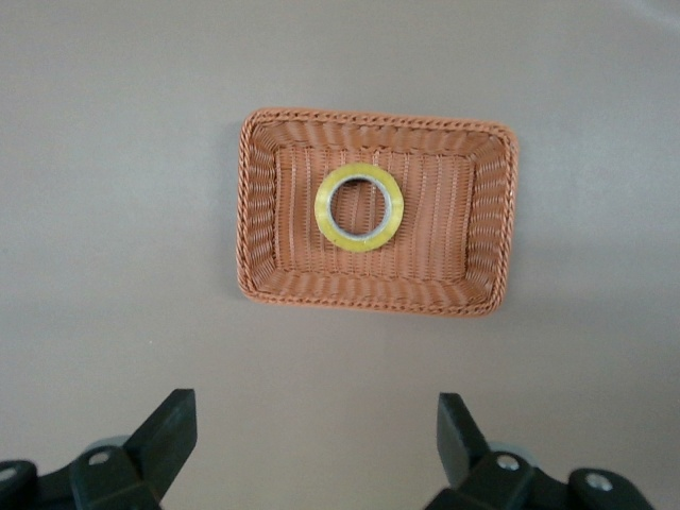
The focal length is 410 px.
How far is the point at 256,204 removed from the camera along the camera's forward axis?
1.771ft

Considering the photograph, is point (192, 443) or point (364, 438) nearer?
point (192, 443)

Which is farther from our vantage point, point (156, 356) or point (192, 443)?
point (156, 356)

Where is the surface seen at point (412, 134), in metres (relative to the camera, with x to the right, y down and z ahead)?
(0.088, -0.159, 0.524)

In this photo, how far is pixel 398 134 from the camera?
1.726 ft

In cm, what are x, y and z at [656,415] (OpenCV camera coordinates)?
(46.7, 23.4, 61.0)

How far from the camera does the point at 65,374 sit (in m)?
0.618

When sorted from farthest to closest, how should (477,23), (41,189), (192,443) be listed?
(41,189)
(477,23)
(192,443)

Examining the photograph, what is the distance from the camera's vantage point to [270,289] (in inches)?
21.52

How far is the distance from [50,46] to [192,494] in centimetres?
68.5

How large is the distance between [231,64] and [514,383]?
60.8 centimetres

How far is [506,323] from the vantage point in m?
0.596

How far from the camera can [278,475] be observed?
0.632 metres

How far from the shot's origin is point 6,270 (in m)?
0.599

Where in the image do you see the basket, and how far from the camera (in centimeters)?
[466,244], 57.9 centimeters

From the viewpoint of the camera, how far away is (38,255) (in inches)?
23.44

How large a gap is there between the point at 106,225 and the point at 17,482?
1.860 ft

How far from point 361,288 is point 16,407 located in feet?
1.839
